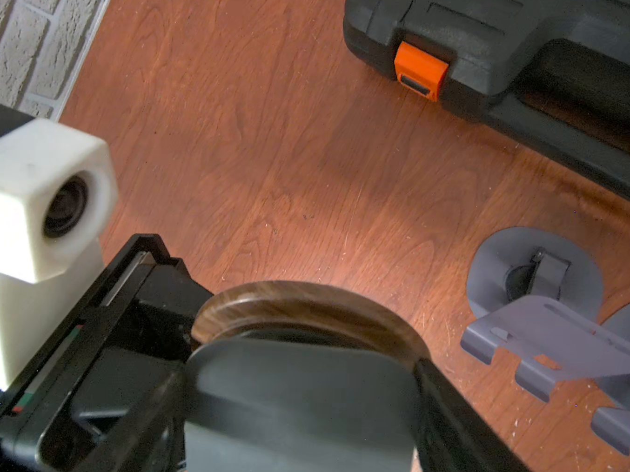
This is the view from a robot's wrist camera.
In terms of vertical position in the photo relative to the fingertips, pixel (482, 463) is further down.
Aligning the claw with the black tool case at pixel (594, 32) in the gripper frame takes 157 mm to the right and 88 mm up.
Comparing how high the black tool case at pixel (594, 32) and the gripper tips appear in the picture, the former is higher.
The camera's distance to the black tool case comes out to 169 mm.
